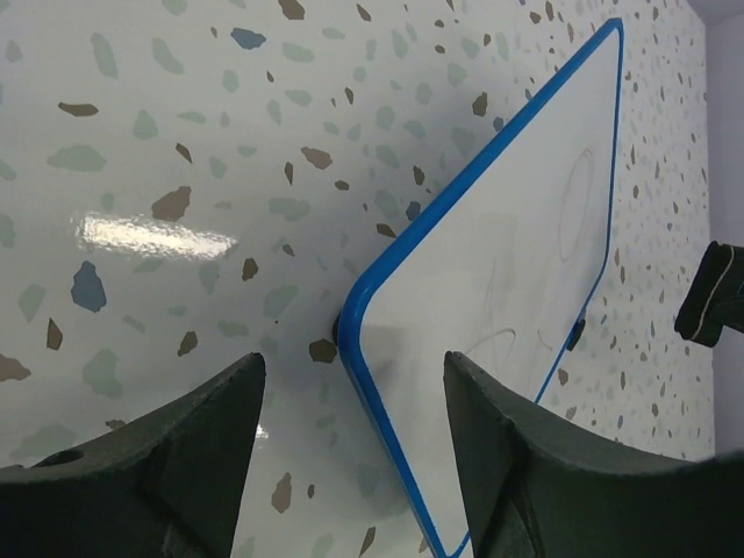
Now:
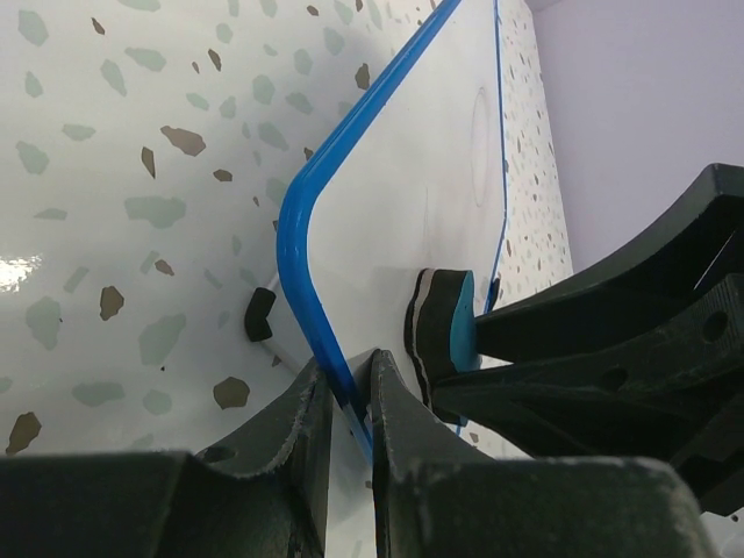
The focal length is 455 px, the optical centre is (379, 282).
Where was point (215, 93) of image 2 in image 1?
[346, 121]
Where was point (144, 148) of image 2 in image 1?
[287, 162]
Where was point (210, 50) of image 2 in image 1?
[347, 88]
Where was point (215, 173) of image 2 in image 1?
[336, 183]
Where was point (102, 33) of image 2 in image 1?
[272, 81]
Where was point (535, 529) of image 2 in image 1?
on the gripper
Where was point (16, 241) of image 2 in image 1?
[201, 221]
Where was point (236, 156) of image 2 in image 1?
[355, 171]
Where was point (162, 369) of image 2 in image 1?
[275, 322]
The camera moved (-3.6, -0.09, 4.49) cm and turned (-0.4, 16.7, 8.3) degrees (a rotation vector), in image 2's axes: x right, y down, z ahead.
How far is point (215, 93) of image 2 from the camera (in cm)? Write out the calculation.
In image 1: (346, 121)
Lens distortion: small
Corrected for the turn = (346, 121) rotated by (0.4, -16.7, -8.3) degrees = (180, 122)
Disparity in x = 180 − 215 = -35 px
Pixels from centre = 180 − 379 = -199 px
Depth = (focal length × move right − pixels from centre × move ahead) ÷ disparity = (455 × (-3.6) − (-199) × 4.49) ÷ (-35) = (-1638 − (-893.51)) ÷ (-35) = -744.49 ÷ (-35) = 21.3 cm
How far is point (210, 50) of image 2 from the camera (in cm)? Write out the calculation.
In image 1: (347, 88)
Lens distortion: small
Corrected for the turn = (347, 88) rotated by (0.4, -16.7, -8.3) degrees = (176, 87)
Disparity in y = 87 − 50 = 37 px
Pixels from centre = 87 − 282 = -195 px
Depth = (focal length × move down − pixels from centre × move ahead) ÷ disparity = (455 × (-0.09) − (-195) × 4.49) ÷ 37 = (-40.95 − (-875.55)) ÷ 37 = 834.6 ÷ 37 = 22.6 cm
